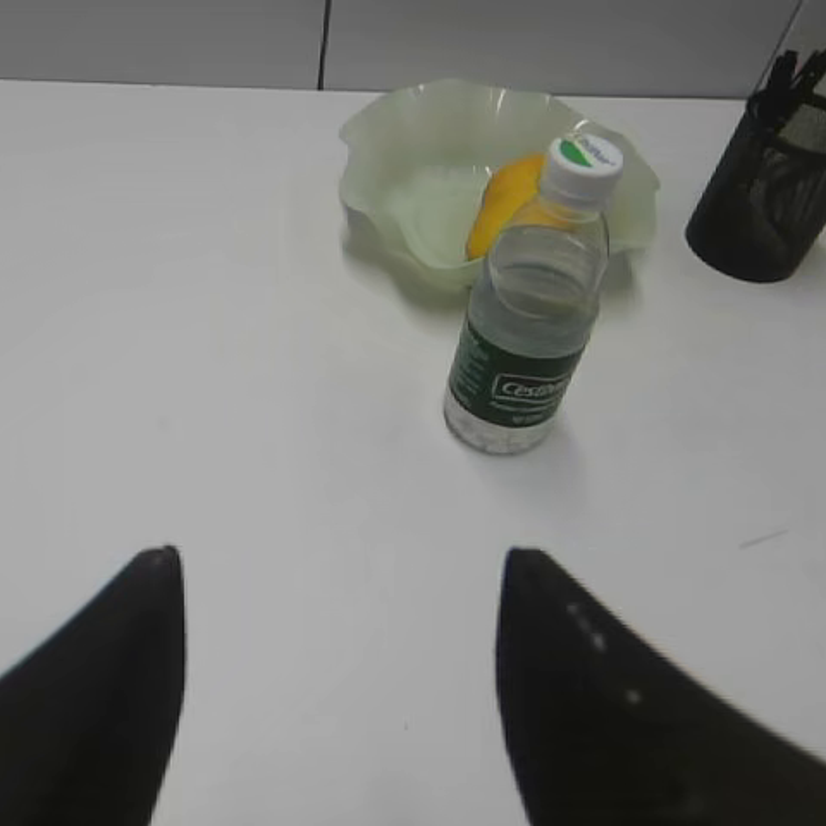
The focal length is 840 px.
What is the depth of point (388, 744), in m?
0.346
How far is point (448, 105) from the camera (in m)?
0.613
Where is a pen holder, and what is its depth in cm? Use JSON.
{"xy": [789, 164], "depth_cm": 52.3}
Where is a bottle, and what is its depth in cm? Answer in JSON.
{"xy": [532, 314], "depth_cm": 38.4}
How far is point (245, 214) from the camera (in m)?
0.579
